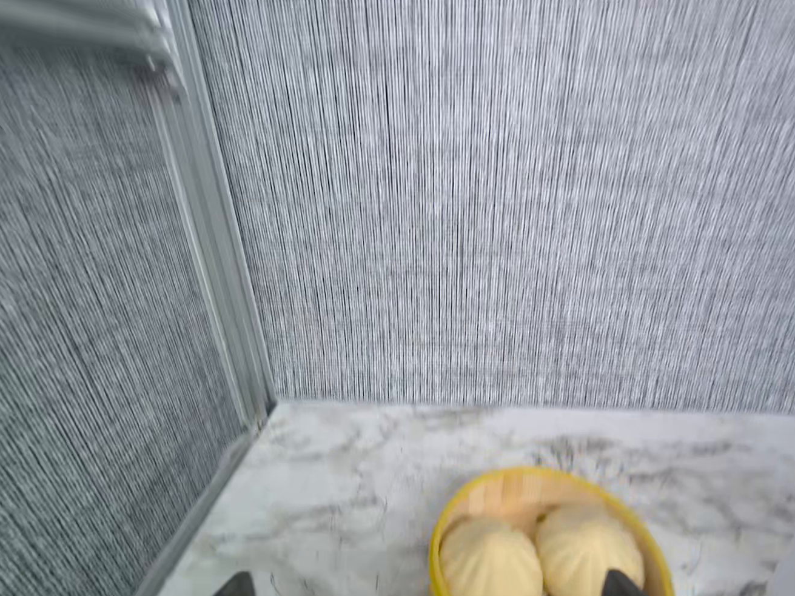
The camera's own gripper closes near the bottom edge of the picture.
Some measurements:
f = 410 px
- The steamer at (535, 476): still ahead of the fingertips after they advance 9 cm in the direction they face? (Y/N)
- Y
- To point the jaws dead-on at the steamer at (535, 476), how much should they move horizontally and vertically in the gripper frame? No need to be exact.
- The gripper should go 10 cm to the right and 15 cm down.
